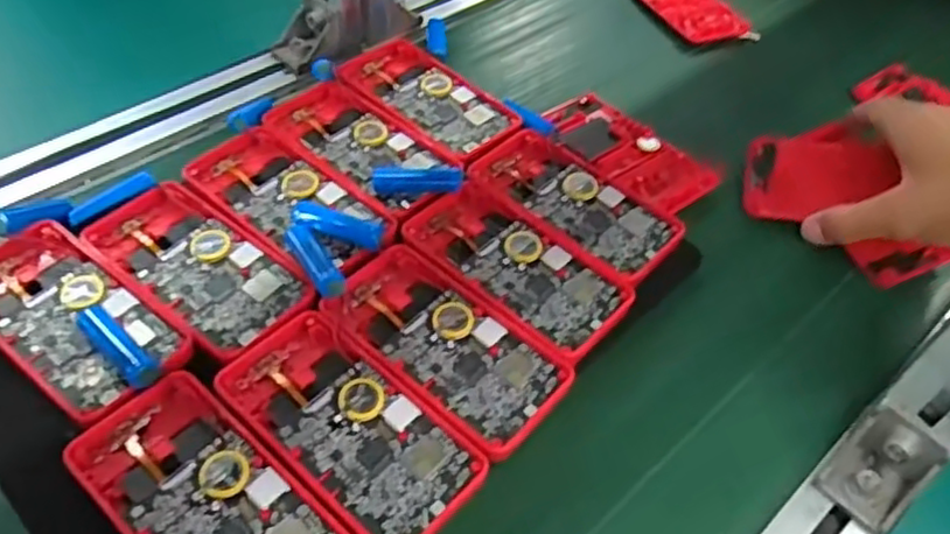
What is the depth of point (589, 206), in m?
0.446
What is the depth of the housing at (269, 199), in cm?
43.0
